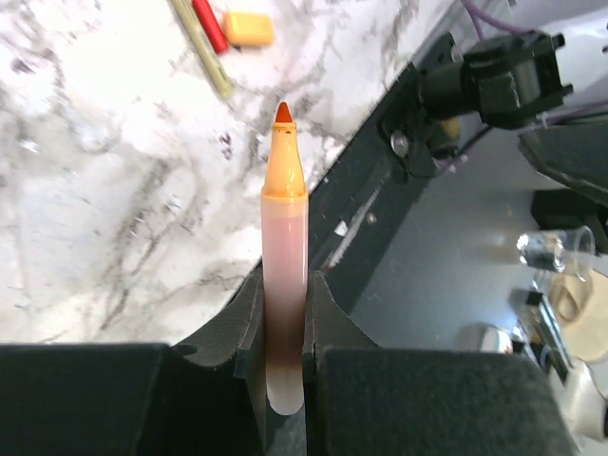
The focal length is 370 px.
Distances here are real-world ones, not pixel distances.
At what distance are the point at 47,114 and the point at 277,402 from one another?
0.747ft

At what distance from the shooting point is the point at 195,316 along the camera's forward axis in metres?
0.295

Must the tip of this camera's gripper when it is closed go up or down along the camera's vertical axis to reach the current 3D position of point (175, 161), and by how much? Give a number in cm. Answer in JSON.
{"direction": "up", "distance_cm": 7.3}

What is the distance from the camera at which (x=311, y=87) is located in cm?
35.8

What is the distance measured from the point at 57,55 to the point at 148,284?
16.0 centimetres

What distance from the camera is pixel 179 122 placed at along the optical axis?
0.919ft

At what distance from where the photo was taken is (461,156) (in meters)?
0.521

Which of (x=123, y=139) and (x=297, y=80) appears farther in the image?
(x=297, y=80)

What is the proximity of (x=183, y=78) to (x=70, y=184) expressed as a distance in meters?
0.113

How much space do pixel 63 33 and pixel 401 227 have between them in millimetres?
367

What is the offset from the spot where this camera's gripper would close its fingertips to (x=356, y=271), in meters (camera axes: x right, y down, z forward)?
(0.061, 0.023, 0.258)

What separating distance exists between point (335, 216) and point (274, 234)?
28.0 centimetres

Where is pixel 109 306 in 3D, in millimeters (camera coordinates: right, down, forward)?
(-137, 51, 256)

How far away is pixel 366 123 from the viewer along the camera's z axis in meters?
0.408

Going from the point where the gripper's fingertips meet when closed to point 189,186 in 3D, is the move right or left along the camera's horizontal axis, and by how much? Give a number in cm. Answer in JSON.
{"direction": "left", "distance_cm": 8.4}

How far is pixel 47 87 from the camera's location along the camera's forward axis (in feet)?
0.748

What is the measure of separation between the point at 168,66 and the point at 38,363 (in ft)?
0.938

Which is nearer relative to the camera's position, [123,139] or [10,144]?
[10,144]

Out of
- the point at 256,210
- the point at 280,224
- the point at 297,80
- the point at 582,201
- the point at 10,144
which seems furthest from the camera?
the point at 582,201

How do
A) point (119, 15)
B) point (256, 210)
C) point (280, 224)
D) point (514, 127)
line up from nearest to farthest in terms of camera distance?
1. point (280, 224)
2. point (119, 15)
3. point (256, 210)
4. point (514, 127)

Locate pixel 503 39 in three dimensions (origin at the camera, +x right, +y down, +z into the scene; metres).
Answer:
(0.192, -0.189, 0.360)

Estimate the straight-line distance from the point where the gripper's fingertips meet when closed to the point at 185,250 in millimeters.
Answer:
164

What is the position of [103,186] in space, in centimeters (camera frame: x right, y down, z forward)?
(-13.8, -3.1, 25.0)

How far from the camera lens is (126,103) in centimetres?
25.7

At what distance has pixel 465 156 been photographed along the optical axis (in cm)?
53.2

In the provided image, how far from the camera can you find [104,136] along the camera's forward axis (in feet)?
0.817

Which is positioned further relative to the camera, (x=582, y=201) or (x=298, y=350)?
(x=582, y=201)
